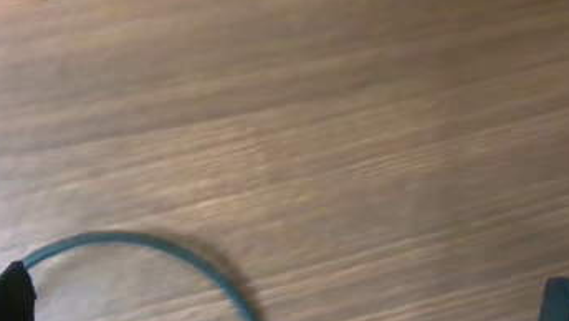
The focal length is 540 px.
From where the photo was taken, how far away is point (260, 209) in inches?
11.21

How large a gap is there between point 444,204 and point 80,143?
0.200 meters

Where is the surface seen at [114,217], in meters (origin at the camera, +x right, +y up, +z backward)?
(-0.087, -0.029, -0.283)

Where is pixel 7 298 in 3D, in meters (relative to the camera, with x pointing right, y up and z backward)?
(-0.045, -0.022, -0.090)

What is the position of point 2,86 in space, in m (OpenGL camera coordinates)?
(-0.163, 0.043, -0.309)

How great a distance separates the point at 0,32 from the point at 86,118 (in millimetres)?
84

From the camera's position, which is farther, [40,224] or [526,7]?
[526,7]

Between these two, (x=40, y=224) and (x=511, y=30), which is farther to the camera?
(x=511, y=30)

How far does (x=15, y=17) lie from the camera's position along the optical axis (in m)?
0.324

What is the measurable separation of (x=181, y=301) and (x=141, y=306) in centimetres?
1.9

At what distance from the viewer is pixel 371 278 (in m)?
0.273

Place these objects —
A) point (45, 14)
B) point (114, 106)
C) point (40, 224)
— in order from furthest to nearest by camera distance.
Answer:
1. point (45, 14)
2. point (114, 106)
3. point (40, 224)

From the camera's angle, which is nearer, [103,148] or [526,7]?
[103,148]

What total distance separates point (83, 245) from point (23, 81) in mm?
106

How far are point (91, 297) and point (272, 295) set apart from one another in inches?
3.46

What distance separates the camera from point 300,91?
0.308 meters

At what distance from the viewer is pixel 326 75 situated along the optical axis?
0.311 m

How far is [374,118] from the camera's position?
302 mm

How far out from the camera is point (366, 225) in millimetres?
282

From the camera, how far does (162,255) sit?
27.7 centimetres

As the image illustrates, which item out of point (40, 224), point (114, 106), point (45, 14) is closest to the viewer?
point (40, 224)

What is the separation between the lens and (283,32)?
0.321m

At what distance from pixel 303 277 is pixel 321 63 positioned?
4.81 inches
